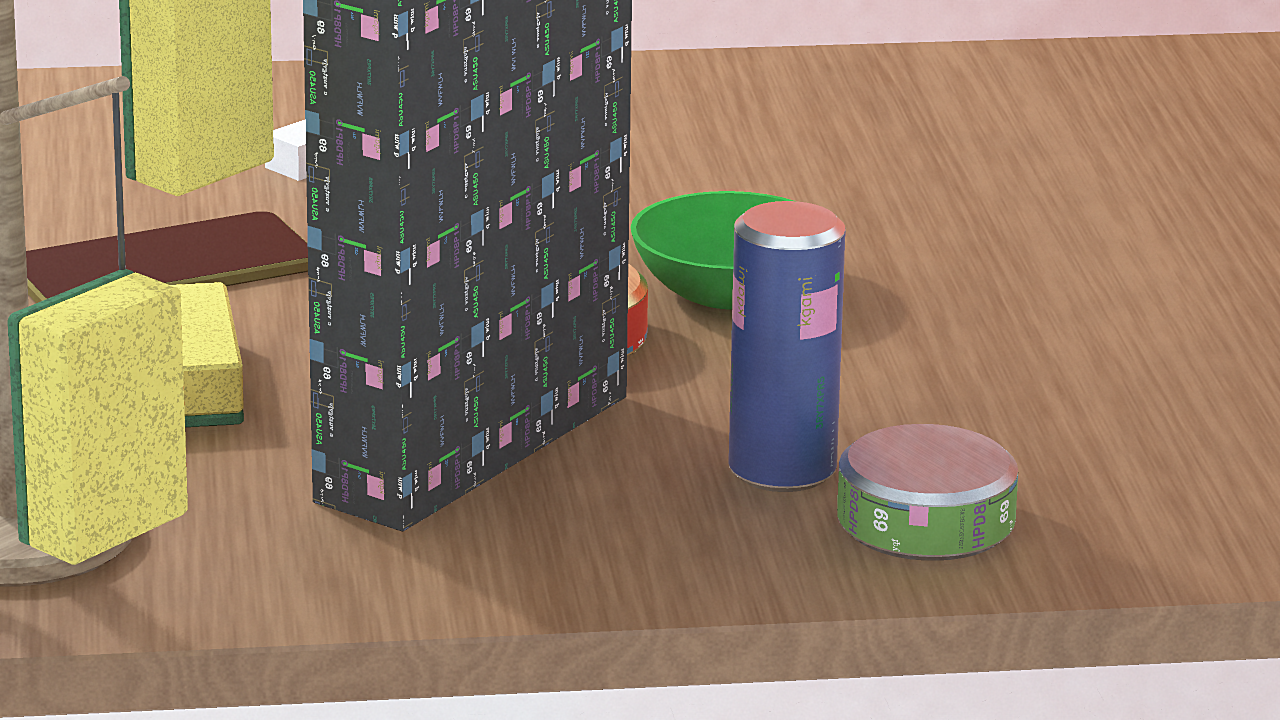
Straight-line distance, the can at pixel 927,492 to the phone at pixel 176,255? around 0.5 metres
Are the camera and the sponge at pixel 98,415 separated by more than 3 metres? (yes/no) no
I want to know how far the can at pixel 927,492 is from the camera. around 2.0 metres
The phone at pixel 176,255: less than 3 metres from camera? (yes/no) yes
